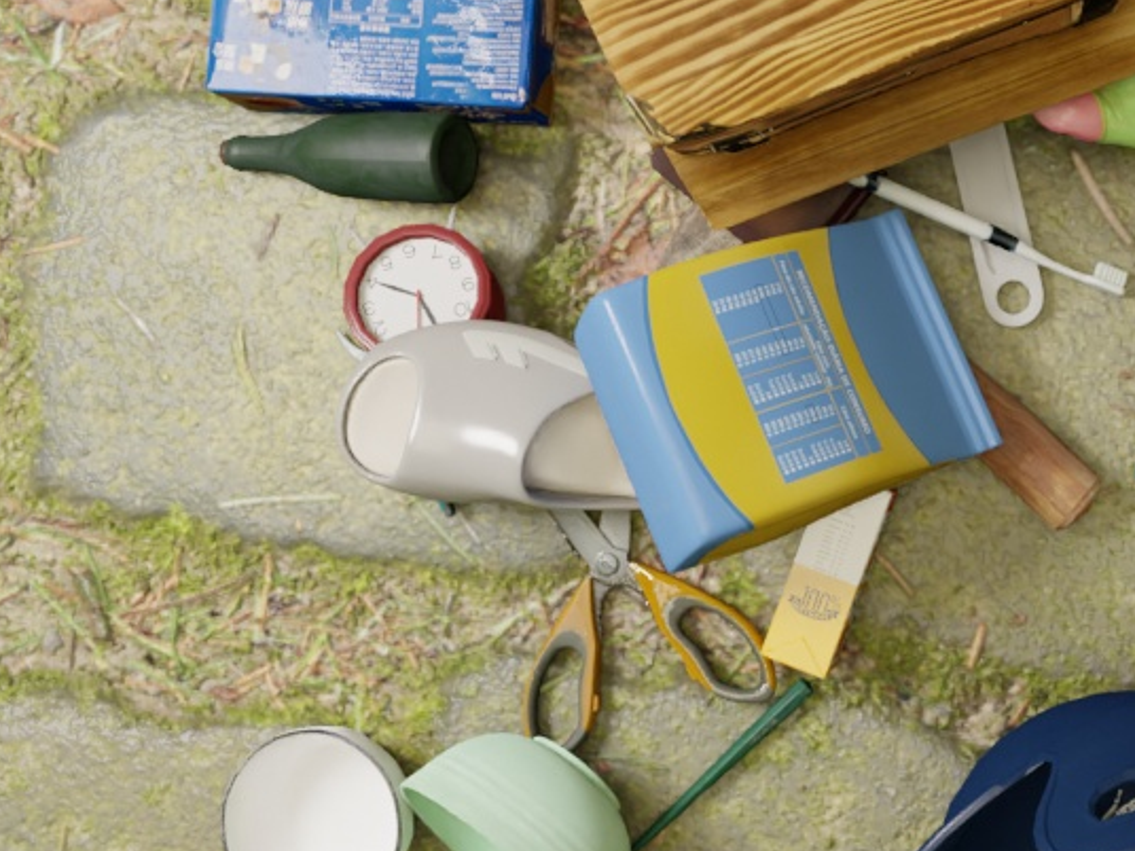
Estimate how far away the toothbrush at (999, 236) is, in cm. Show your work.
Edge pixels: (855, 182), (1127, 287)
True size parallel to the image plane ~ 17.3 cm
Size in the image = sqrt((1127 - 855)**2 + (287 - 182)**2) = 292 px
Focal length ~ 1940 px
Depth = focal length * true size / size in the image = 1940 * 17.3 / 292 = 114.9 cm
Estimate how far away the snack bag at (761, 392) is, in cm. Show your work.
Edge pixels: (616, 449), (947, 312)
True size parallel to the image plane ~ 20.2 cm
Size in the image = sqrt((947 - 616)**2 + (449 - 312)**2) = 358 px
Depth = focal length * true size / size in the image = 1940 * 20.2 / 358 = 109.5 cm
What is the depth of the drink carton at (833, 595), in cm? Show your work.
Edge pixels: (879, 492), (810, 679)
True size parallel to the image plane ~ 11.9 cm
Size in the image = sqrt((879 - 810)**2 + (679 - 492)**2) = 199 px
Depth = focal length * true size / size in the image = 1940 * 11.9 / 199 = 116.0 cm
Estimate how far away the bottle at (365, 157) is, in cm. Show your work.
Edge pixels: (219, 147), (479, 161)
True size parallel to the image plane ~ 16.2 cm
Size in the image = sqrt((479 - 219)**2 + (161 - 147)**2) = 260 px
Depth = focal length * true size / size in the image = 1940 * 16.2 / 260 = 120.9 cm
